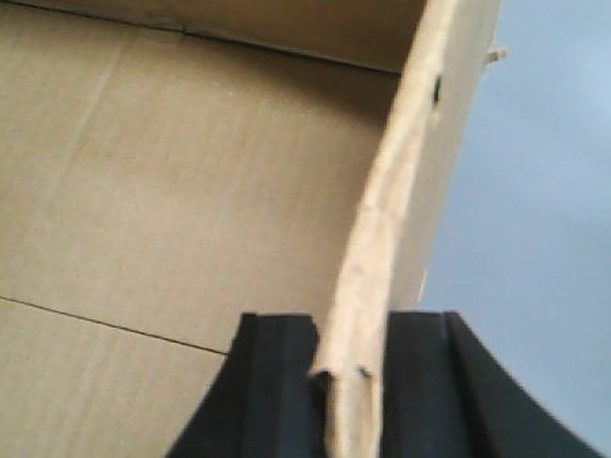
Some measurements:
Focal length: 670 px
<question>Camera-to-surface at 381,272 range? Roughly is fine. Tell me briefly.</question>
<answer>About 10 centimetres from the camera.</answer>
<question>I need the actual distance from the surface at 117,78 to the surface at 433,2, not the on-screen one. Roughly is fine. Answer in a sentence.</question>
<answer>I get 25 centimetres.</answer>
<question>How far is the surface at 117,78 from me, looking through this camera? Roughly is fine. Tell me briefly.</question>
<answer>34 centimetres from the camera.</answer>
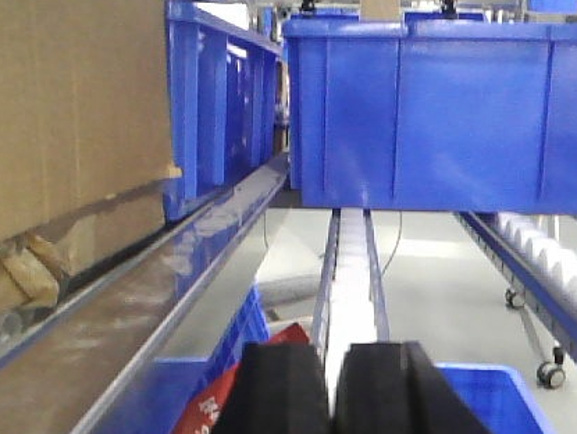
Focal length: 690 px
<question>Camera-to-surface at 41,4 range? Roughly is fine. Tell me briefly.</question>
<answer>About 32 centimetres from the camera.</answer>
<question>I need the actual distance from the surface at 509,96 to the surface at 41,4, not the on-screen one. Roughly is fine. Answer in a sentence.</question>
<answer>I get 42 centimetres.</answer>
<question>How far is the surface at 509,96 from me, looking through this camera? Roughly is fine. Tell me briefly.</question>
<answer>61 centimetres from the camera.</answer>
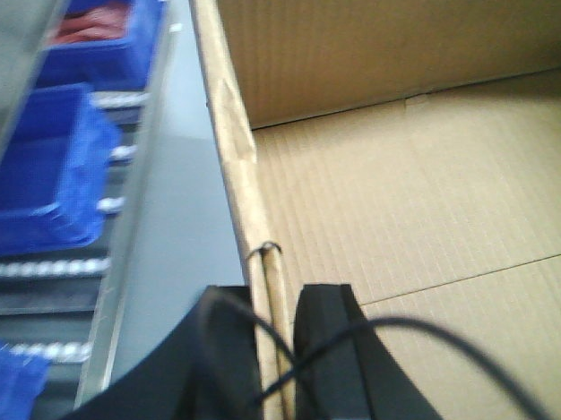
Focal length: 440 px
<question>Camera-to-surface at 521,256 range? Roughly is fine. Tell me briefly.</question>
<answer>About 31 centimetres from the camera.</answer>
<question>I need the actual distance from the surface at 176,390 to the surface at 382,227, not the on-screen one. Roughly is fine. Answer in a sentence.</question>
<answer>I get 26 centimetres.</answer>
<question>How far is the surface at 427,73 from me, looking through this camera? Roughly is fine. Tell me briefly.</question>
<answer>33 centimetres from the camera.</answer>
